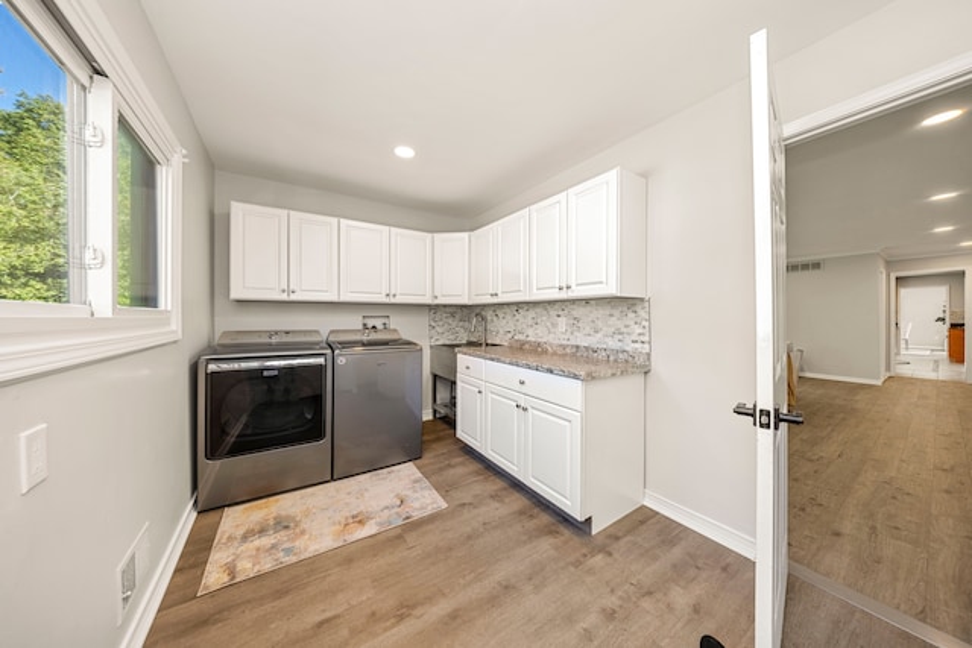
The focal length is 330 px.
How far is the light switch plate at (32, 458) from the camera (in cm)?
71.4
